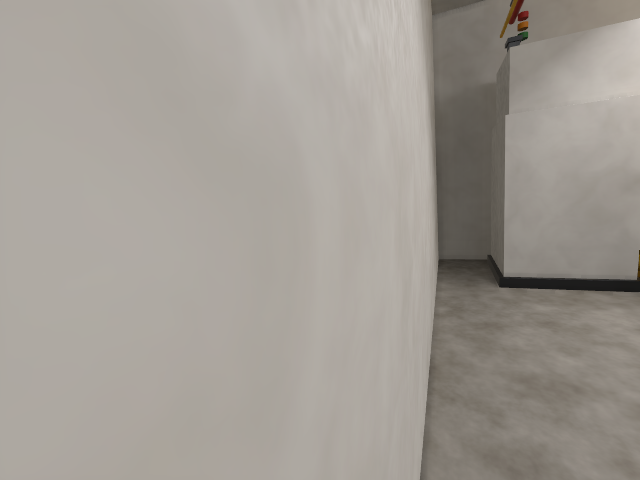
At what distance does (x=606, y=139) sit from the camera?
3.056m

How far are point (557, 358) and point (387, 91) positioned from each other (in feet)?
7.893

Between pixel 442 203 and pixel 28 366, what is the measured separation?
17.377ft

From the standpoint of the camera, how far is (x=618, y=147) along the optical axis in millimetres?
3034

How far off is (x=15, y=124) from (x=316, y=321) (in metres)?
0.290

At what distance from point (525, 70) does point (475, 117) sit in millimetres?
1278

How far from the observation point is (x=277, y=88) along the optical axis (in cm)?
27.3

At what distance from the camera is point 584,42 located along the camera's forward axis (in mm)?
3055

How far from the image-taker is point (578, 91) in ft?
10.310

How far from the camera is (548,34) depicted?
4.058 meters

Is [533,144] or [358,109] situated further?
[533,144]

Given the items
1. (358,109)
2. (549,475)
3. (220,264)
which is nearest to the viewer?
(220,264)

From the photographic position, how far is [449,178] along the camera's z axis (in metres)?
4.830

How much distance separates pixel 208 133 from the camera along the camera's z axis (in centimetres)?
19.2

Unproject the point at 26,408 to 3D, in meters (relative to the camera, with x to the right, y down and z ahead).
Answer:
(-0.103, 0.059, 0.107)

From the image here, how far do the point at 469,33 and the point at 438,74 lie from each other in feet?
2.047

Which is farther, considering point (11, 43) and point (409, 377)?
point (409, 377)

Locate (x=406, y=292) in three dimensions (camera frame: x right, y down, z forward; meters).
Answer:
(0.308, 0.187, 1.091)

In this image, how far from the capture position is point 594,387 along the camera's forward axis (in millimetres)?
1877

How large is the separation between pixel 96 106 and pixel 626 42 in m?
4.536

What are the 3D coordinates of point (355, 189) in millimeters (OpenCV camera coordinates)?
(58, -83, 502)

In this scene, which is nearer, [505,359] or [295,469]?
[295,469]

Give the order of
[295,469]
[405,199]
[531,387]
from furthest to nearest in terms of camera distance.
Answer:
[531,387]
[405,199]
[295,469]
